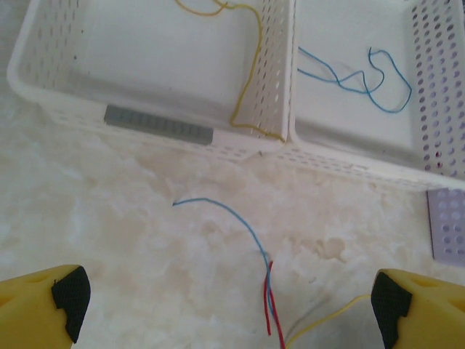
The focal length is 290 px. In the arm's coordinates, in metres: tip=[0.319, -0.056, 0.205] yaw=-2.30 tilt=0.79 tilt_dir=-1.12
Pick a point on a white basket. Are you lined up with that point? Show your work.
White basket: at (144, 56)
Going straight down, the gripper lands at: (156, 263)
Error right in the picture ≈ -0.028 m
Error up in the picture ≈ 0.214 m
Picture right, in the arm's axes = (cos(yaw), sin(yaw)) = (cos(-2.30), sin(-2.30)) = (-0.666, -0.746)
Picture up, in the arm's axes = (-sin(yaw), cos(yaw)) = (0.746, -0.666)
Move = error right × picture right + error up × picture up = -0.028 × (-0.666, -0.746) + 0.214 × (0.746, -0.666) = (0.178, -0.122) m
Goal = tip + move = (0.319, -0.056) + (0.178, -0.122) = (0.497, -0.178) m
Distance to move = √(0.178² + (-0.122)²) = 0.216 m
Lined up (within 0.02 m)? 0.216 ≥ 0.02, so no
